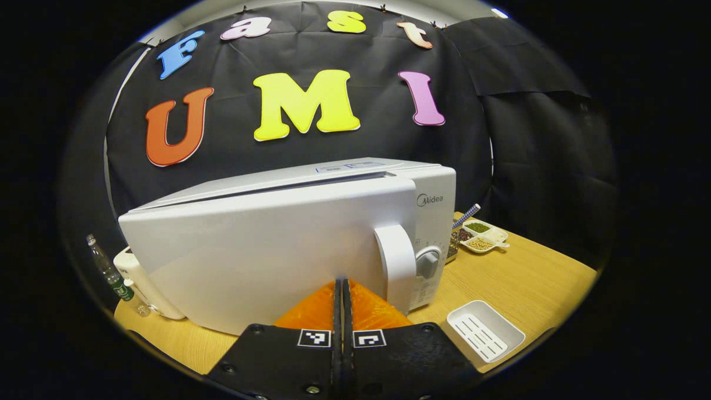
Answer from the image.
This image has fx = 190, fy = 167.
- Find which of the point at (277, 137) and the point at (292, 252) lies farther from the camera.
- The point at (277, 137).
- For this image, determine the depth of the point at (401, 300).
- 0.133m.
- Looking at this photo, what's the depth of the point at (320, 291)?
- 0.119m.
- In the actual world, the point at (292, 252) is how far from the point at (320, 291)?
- 0.039m.
